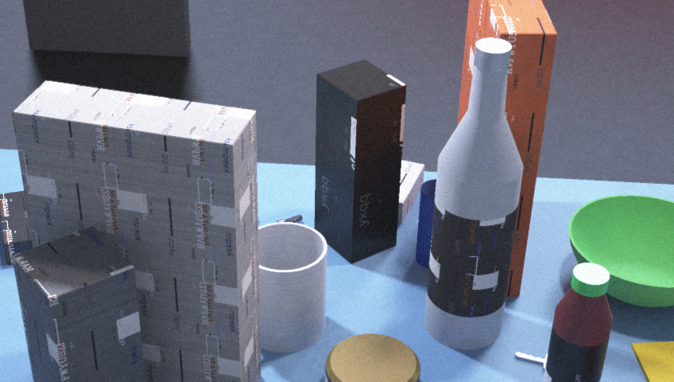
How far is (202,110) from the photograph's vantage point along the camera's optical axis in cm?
85.4

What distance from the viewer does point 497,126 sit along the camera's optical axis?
936mm

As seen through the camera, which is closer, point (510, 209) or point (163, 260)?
point (163, 260)

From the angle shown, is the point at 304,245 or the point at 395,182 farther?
the point at 395,182

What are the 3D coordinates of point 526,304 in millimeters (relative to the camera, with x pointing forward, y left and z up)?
(1104, -192, -115)

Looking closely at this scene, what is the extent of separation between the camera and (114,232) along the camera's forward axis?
2.899ft

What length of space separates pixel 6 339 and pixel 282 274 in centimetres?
28.0

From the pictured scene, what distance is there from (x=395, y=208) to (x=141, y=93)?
2.31 meters

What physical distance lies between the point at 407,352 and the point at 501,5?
0.33m

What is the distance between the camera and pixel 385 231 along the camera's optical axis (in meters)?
1.16

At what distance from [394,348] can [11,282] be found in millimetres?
408

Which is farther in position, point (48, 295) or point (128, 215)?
point (128, 215)

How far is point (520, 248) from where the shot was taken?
1.08 m

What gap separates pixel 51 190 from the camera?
34.51 inches

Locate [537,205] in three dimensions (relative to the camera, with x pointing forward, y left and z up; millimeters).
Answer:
(1257, -231, -17)

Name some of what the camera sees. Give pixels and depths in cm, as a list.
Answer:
- mug [291, 290]: 99.4 cm
- bottle [580, 328]: 91.2 cm

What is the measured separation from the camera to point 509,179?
0.95m

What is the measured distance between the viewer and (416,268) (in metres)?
1.15
